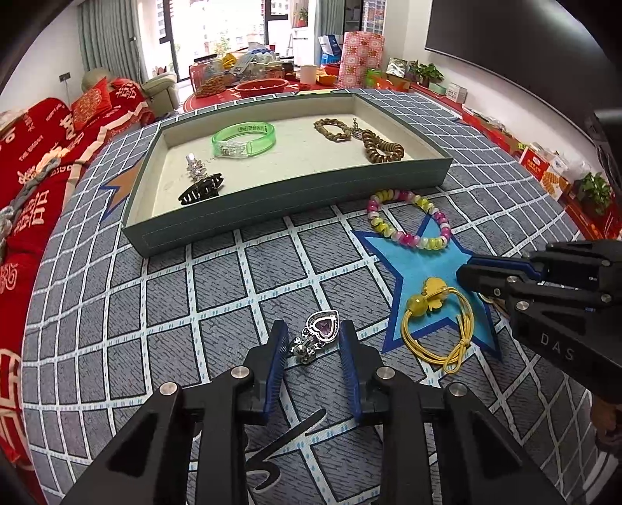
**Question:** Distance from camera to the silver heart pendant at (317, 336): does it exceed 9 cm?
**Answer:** yes

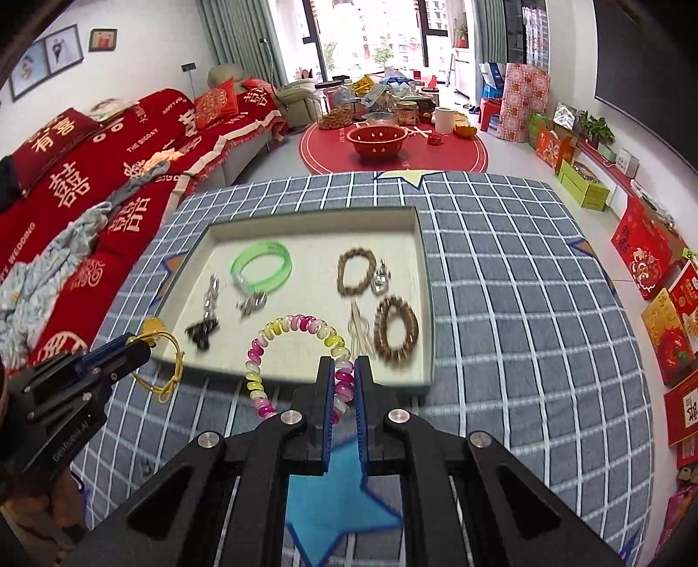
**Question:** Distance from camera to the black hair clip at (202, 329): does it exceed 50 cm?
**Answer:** no

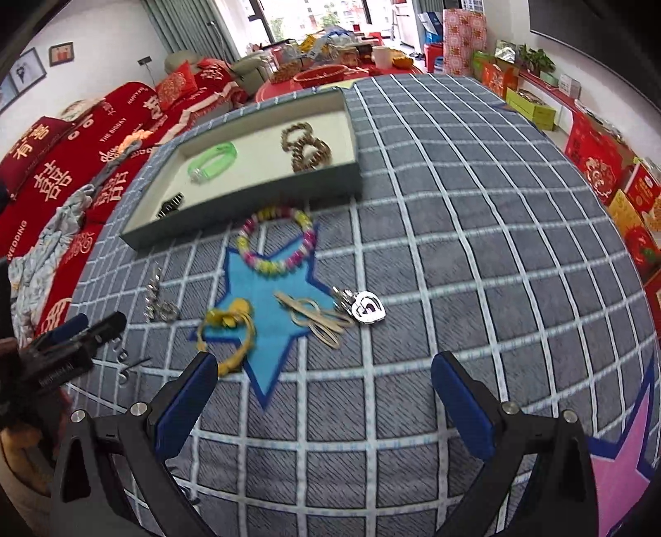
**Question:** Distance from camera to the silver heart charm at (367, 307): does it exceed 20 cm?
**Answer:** no

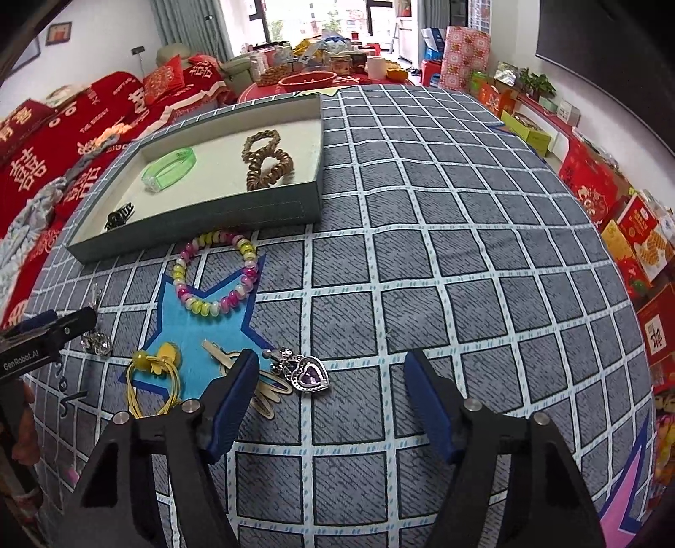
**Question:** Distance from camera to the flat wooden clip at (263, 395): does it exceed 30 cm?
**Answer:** no

